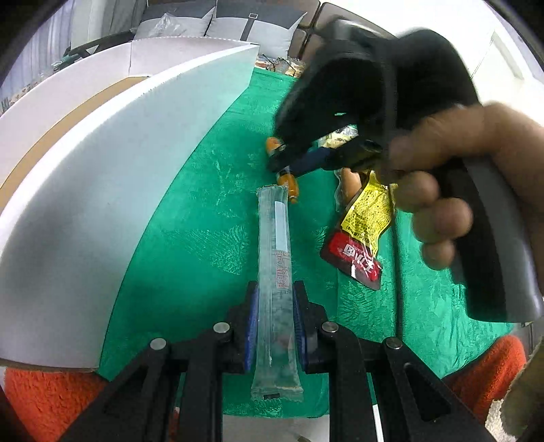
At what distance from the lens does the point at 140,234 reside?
13.2cm

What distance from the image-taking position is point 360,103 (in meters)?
0.09

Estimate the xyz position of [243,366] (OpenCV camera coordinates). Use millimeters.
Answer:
(-11, 46, 61)

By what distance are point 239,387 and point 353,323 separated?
0.10 metres

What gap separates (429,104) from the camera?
0.07 m

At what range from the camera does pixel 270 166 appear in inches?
8.28

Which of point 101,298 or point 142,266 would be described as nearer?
point 101,298

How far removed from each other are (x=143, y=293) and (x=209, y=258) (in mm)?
55

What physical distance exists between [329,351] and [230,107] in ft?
1.09

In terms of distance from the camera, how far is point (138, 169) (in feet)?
0.34

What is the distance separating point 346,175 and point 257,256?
5.46 inches

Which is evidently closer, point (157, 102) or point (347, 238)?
point (157, 102)

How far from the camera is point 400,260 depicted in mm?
203

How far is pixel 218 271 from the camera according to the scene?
143 mm

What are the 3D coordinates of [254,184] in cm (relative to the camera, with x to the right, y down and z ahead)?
(-2.0, -4.7, 19.9)

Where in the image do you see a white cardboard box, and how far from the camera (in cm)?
(102, 190), 7.4 cm

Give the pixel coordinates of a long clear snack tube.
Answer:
[275, 258]

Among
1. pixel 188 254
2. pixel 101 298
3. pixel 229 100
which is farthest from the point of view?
pixel 229 100

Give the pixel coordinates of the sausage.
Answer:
[292, 186]

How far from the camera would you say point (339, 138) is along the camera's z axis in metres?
0.24
